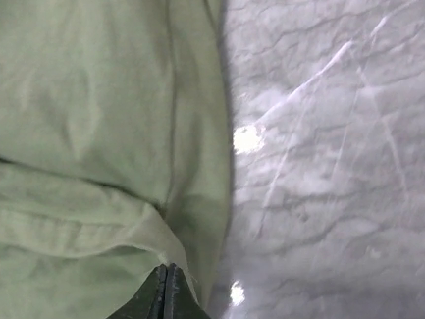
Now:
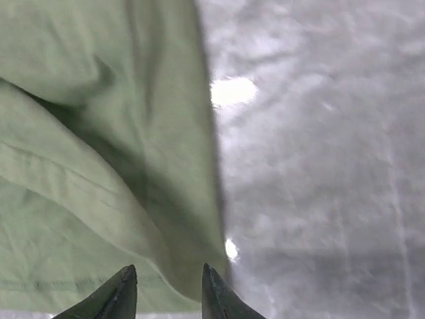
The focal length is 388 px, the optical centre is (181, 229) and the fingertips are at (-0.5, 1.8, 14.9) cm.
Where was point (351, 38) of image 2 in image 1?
[402, 192]
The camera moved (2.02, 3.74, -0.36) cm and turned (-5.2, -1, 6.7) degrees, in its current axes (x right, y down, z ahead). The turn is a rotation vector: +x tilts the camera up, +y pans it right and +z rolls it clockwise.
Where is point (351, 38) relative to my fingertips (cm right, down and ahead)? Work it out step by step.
Same point in image 1: (402, 192)
Lens distortion: small
With the camera's turn undone = (402, 192) rotated by (5.2, 1, -6.7) degrees = (407, 129)
Shift in y = 129 - 38 = 91 px
Pixels from centre = 129 - 229 = -100 px
Depth = (focal length * move down - pixels from centre * move ahead) / shift = (388 * 3.74 - (-100) * (-0.36)) / 91 = (1451.12 - 36) / 91 = 1415.12 / 91 = 15.6 cm
Right of the camera = (x - centre x) * depth / focal length = (351 - 181) * 15.6 / 388 = 6.8 cm
Down from the camera = (y - centre y) * depth / focal length = (38 - 229) * 15.6 / 388 = -7.7 cm
Offset = (right, down, depth) - fingertips = (6.8, -7.7, 15.6) - (-0.5, 1.8, 14.9) = (7.3, -9.5, 0.7) cm
Between the fingers? no
